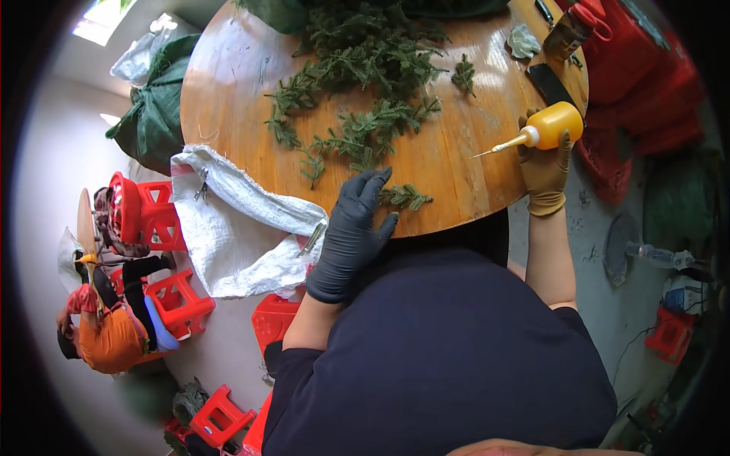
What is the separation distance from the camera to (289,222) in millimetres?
390

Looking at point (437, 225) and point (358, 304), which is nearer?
point (358, 304)

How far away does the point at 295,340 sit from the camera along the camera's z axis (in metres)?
0.332

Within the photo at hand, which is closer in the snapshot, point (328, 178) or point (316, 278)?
point (316, 278)

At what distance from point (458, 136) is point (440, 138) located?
0.033 meters

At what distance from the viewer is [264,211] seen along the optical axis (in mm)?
393

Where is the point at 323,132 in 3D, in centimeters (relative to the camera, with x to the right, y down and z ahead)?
(-9.0, -16.4, 38.0)

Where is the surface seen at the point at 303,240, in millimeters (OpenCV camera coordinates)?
(-131, 26, 415)

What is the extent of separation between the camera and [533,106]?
33.0 centimetres

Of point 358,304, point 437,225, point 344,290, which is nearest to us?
point 358,304

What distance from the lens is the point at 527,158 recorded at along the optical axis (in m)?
0.312

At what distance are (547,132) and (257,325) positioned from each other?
3.055ft

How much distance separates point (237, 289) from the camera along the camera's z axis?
0.386 meters

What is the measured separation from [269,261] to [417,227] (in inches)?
10.71

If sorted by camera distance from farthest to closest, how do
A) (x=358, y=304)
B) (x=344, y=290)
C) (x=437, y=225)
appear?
1. (x=437, y=225)
2. (x=344, y=290)
3. (x=358, y=304)

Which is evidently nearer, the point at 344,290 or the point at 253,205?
the point at 344,290

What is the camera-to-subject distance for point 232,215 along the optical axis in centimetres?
50.9

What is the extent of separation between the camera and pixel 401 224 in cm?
37.0

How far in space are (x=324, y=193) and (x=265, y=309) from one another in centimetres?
55.9

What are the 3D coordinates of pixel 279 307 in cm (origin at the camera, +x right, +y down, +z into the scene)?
(-32.5, 27.8, 71.3)

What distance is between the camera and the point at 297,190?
38.9 centimetres

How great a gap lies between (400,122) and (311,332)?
36.4 cm

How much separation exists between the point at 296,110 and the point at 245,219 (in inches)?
12.72
